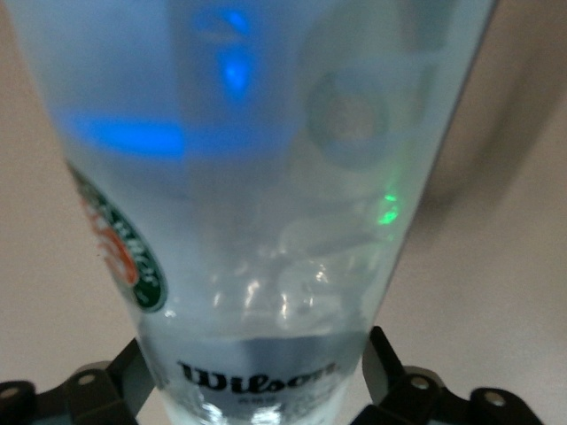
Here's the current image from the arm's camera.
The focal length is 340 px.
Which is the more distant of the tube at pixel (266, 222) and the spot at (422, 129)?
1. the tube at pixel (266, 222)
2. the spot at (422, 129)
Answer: 2
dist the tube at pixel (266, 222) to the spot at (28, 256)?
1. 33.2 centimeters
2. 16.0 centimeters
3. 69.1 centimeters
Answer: 2
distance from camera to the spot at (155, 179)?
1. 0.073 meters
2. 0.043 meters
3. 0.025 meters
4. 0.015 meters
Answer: 2
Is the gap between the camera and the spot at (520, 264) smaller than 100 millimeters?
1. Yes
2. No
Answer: 2
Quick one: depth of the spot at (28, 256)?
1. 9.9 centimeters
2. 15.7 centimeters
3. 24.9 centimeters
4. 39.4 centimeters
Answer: 2
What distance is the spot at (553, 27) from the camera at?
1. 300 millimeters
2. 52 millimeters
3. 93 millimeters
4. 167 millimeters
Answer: 3
